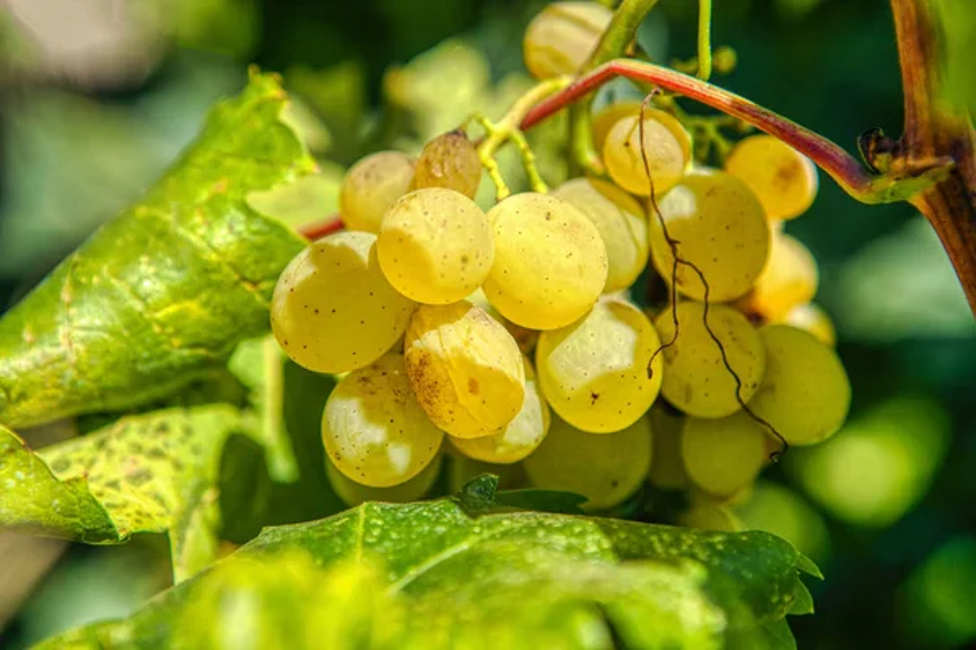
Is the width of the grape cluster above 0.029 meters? Yes.
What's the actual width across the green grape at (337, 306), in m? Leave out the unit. 0.017
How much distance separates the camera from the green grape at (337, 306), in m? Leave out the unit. 0.181
